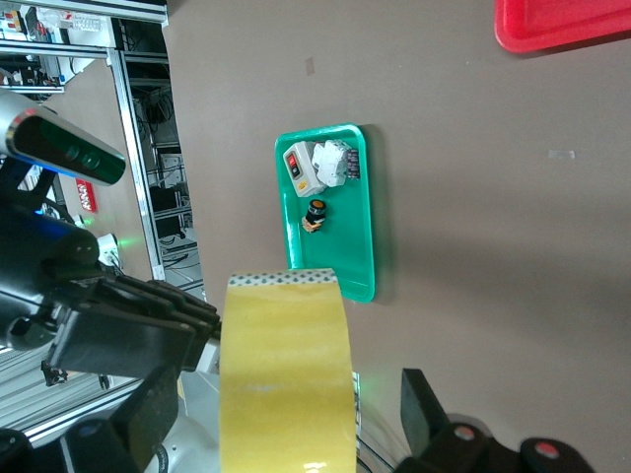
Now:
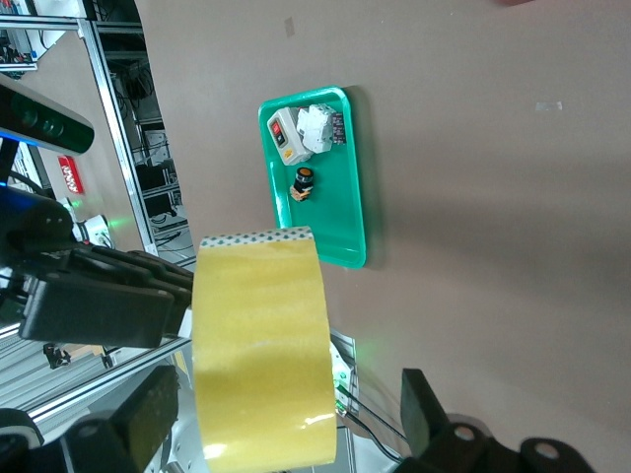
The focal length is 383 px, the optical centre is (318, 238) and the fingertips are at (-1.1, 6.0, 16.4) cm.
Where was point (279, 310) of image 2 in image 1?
[304, 353]
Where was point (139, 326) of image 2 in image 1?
[161, 358]
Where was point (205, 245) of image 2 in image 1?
[233, 284]
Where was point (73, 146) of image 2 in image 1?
[107, 177]
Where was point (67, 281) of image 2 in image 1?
[97, 311]
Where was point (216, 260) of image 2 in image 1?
[244, 300]
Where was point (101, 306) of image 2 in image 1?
[126, 337]
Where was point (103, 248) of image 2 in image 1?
[126, 277]
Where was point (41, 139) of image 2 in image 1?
[79, 171]
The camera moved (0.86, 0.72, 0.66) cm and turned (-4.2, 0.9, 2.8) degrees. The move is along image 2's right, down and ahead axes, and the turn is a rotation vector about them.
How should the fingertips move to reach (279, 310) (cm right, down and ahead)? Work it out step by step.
Match in image 1: (304, 353)
Lens distortion: small
Corrected for the turn = (304, 353) rotated by (4.2, -0.9, -2.8) degrees = (303, 324)
Shift in x = 303 − 279 = 24 px
Pixels from centre = 303 − 318 = -15 px
Depth = (focal length × move right − pixels from centre × move ahead) ÷ shift = (383 × 0.86 − (-15) × 0.66) ÷ 24 = (329.38 − (-9.9)) ÷ 24 = 339.28 ÷ 24 = 14.1 cm
Right of the camera = (x − centre x) × depth ÷ focal length = (279 − 318) × 14.1 ÷ 383 = -1.4 cm
Down from the camera = (y − centre y) × depth ÷ focal length = (310 − 238) × 14.1 ÷ 383 = 2.7 cm
From the fingertips = (right, down, depth) − fingertips = (-1.4, 2.7, 14.1) − (-1.1, 6.0, 16.4) = (-0.3, -3.3, -2.3) cm
Between the fingers? no
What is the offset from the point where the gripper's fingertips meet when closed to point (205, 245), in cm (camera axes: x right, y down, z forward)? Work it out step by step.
Match in image 1: (233, 284)
Lens distortion: small
Corrected for the turn = (233, 284) rotated by (4.2, -0.9, -2.8) degrees = (229, 260)
Shift in x = 229 − 205 = 24 px
Pixels from centre = 229 − 318 = -89 px
Depth = (focal length × move right − pixels from centre × move ahead) ÷ shift = (383 × 0.86 − (-89) × 0.66) ÷ 24 = (329.38 − (-58.74)) ÷ 24 = 388.12 ÷ 24 = 16.2 cm
Right of the camera = (x − centre x) × depth ÷ focal length = (205 − 318) × 16.2 ÷ 383 = -4.8 cm
Down from the camera = (y − centre y) × depth ÷ focal length = (245 − 238) × 16.2 ÷ 383 = 0.3 cm
From the fingertips = (right, down, depth) − fingertips = (-4.8, 0.3, 16.2) − (-1.1, 6.0, 16.4) = (-3.7, -5.7, -0.2) cm
Between the fingers? no
